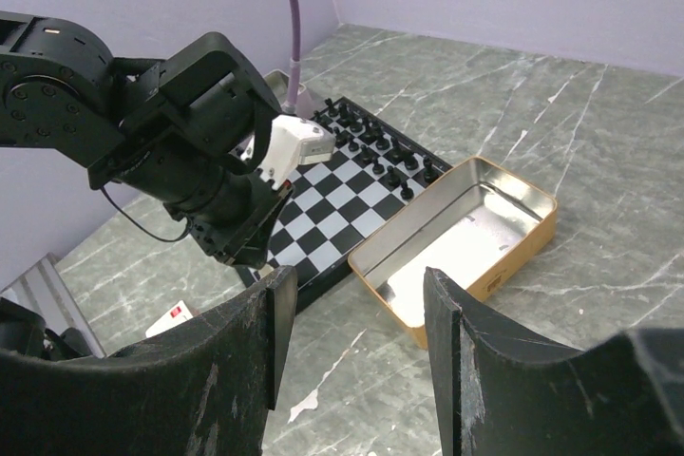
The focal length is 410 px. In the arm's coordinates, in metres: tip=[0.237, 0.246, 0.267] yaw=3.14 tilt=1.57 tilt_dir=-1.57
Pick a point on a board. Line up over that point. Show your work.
Board: pixel (345, 199)
Where the gripper would land: (452, 442)
Gap right in the image ≈ -0.098 m
Gap up in the image ≈ 0.280 m
Image right, in the arm's axes = (cos(yaw), sin(yaw)) = (cos(3.14), sin(3.14)) = (-1.000, 0.002)
Image up, in the arm's axes = (-sin(yaw), cos(yaw)) = (-0.002, -1.000)
Move = gap right × image right + gap up × image up = -0.098 × (-1.000, 0.002) + 0.280 × (-0.002, -1.000) = (0.097, -0.280) m
Target = tip + move = (0.237, 0.246) + (0.097, -0.280) = (0.334, -0.034) m
Length of the move = √(0.097² + (-0.280)²) = 0.296 m
Lined up already (within 0.02 m)? 0.296 ≥ 0.02, so no
